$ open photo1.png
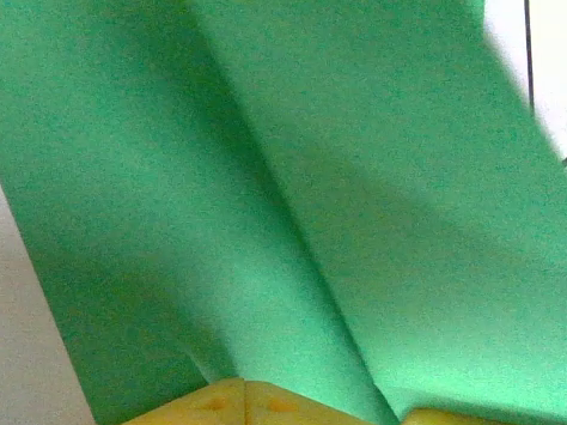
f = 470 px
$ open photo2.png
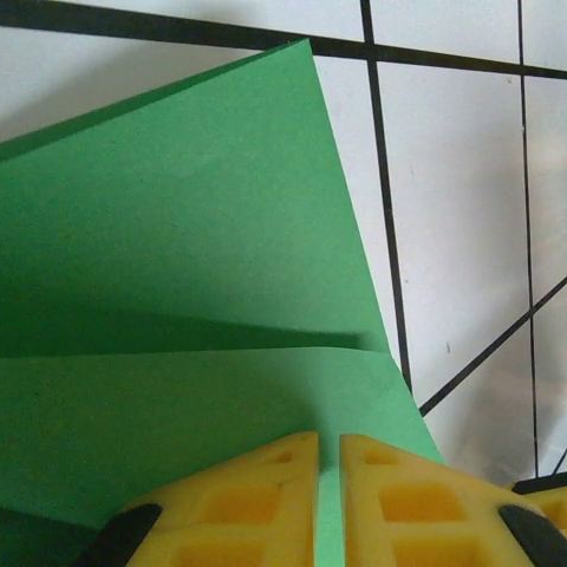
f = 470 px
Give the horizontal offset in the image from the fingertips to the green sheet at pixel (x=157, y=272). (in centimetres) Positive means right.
-2.5
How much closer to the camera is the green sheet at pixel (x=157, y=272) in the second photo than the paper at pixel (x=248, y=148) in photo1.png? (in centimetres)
2.2
